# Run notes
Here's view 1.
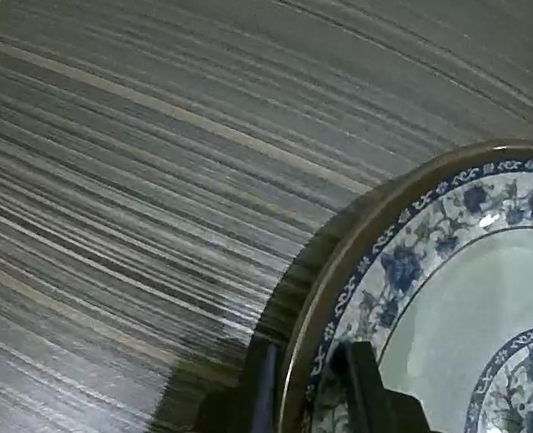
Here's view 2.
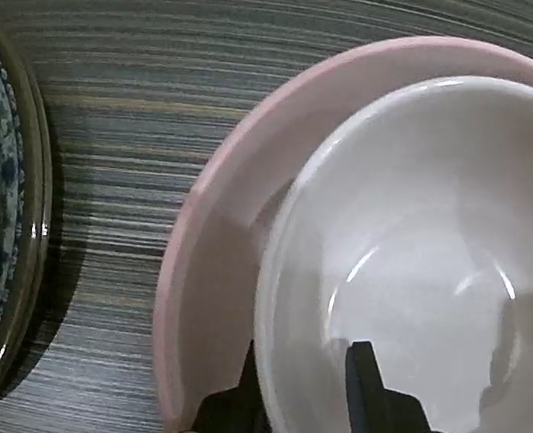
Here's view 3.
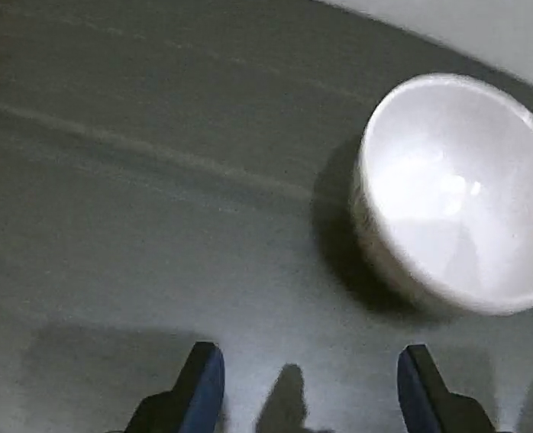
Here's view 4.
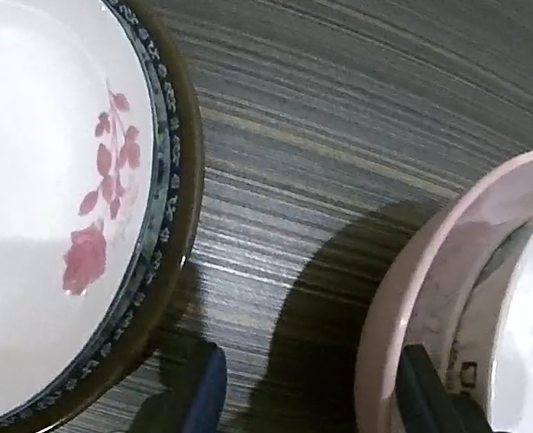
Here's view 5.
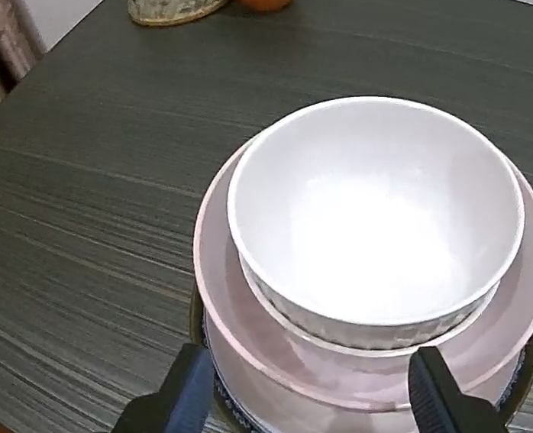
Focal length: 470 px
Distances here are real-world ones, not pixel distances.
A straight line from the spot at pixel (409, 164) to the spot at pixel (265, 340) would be 4.0 inches long.
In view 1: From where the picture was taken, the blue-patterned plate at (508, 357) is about 5.5 inches away.
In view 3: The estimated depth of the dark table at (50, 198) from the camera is 8.2 inches.
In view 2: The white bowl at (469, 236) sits 5.4 inches from the camera.
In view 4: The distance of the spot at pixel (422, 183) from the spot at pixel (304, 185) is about 2.1 inches.
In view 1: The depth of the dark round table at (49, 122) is 6.0 inches.
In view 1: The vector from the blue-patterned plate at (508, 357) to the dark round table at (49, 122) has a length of 7.1 inches.
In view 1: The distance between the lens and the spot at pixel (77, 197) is 5.8 inches.
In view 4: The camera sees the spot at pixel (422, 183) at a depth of 7.7 inches.
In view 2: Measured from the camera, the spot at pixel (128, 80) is 6.6 inches away.
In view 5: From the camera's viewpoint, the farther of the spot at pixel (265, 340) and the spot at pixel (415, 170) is the spot at pixel (415, 170).
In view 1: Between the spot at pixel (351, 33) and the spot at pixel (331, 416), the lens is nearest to the spot at pixel (331, 416).
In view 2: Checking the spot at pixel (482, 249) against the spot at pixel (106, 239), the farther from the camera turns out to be the spot at pixel (106, 239).
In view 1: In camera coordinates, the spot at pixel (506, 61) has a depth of 7.2 inches.
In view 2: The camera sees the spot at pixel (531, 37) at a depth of 7.1 inches.
